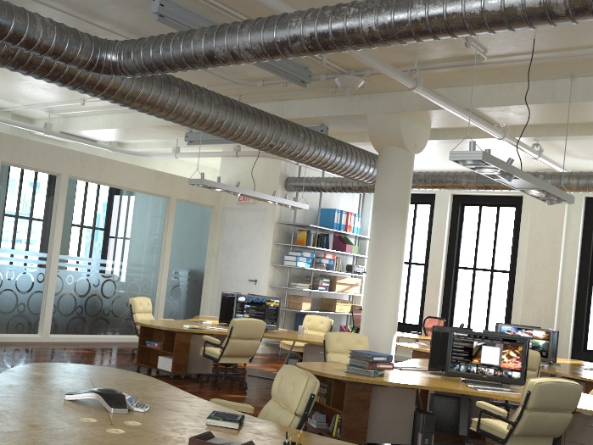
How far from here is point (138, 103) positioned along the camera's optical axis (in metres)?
8.17

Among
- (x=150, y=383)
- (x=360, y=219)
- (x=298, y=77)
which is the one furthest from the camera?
(x=360, y=219)

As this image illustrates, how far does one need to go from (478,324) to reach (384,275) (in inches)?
523

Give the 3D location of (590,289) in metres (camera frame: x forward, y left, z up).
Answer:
(16.45, -5.82, -1.36)

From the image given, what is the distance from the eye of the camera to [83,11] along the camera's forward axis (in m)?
8.47

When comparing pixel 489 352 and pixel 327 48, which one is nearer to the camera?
pixel 327 48

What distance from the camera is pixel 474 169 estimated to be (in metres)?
7.68

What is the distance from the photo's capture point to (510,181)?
7.93 metres

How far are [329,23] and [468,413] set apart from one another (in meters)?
5.72

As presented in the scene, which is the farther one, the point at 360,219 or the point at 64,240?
the point at 360,219

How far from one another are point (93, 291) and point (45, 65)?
756 cm

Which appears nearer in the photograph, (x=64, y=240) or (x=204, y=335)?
(x=204, y=335)

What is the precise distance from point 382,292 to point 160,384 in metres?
6.09

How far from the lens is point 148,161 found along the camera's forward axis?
18.9 metres

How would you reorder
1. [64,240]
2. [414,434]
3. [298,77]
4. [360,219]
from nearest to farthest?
[414,434] → [298,77] → [64,240] → [360,219]

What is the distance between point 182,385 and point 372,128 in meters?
4.60

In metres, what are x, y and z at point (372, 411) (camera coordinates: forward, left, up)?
(7.85, -0.75, -1.92)

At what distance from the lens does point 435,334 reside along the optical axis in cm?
877

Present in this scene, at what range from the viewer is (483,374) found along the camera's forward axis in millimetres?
8470

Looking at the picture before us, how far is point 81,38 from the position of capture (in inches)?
263

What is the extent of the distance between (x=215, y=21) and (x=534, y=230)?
33.5ft

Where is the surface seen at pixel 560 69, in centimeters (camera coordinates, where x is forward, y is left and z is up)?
(954, -304, 180)

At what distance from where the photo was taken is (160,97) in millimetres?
8295
